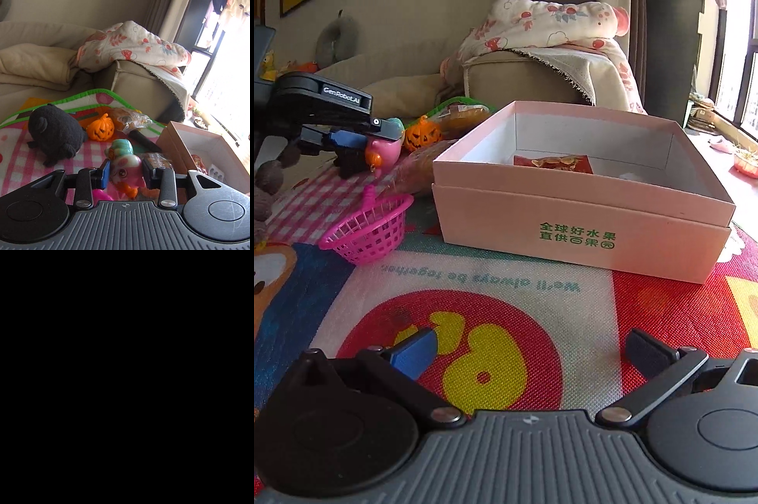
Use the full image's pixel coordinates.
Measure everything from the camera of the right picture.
Question: If I'm looking through this camera, how far away is the play mat at column 488, row 287?
(A) 90 mm
(B) 189 mm
Answer: B

Question: How much depth separates the pink box at column 581, row 229 from the surface at column 662, row 83?
(A) 1155 mm
(B) 2320 mm
(C) 575 mm
(D) 286 mm
Answer: C

Question: Give me the range from the camera to the surface at column 423, row 108.
(A) 619 mm
(B) 408 mm
Answer: A

Question: Which is closer to the camera if you compare the surface at column 602, row 50 and the surface at column 708, row 92?
(A) the surface at column 708, row 92
(B) the surface at column 602, row 50
Answer: B

